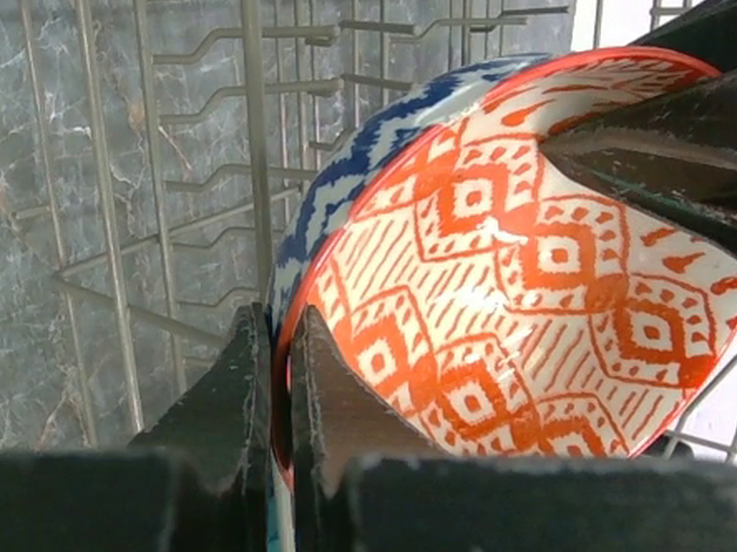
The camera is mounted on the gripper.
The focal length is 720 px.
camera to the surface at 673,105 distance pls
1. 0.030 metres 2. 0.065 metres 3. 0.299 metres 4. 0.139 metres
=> 4
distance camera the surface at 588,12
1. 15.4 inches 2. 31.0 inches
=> 2
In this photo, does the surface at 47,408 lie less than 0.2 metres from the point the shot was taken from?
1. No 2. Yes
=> 1
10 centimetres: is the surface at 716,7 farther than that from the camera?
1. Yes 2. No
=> 1
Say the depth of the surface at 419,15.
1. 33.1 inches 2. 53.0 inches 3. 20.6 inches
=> 3
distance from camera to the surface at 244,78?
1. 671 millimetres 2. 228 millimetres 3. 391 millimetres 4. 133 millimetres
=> 3
